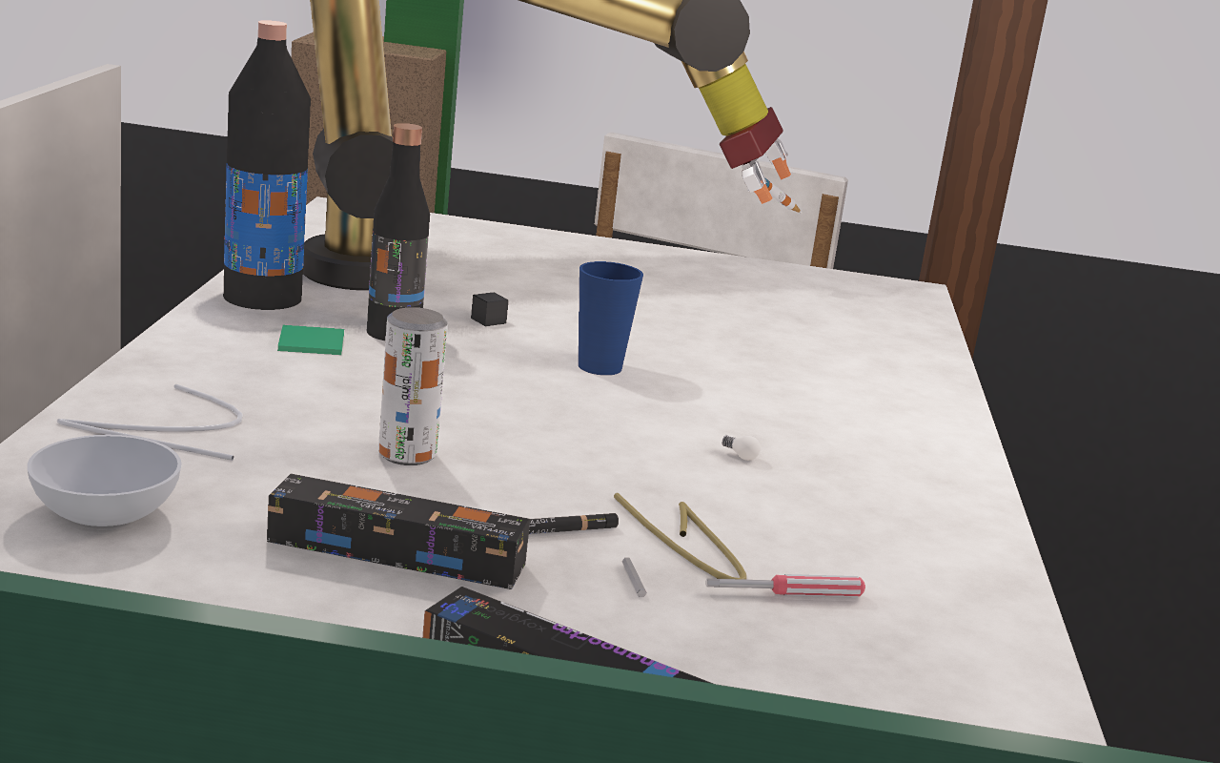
> Depth reading at the bowl near x=104, y=475? Tell me briefly.
Looks like 4.1 feet.
> How far off is the block near x=489, y=309 from whoever took this picture? Answer in a sentence.
It's about 5.7 feet away.
> Which is closest to the camera between the spot at pixel x=481, y=600 and the spot at pixel x=1206, y=522? Tell me briefly.
Looks like the spot at pixel x=481, y=600.
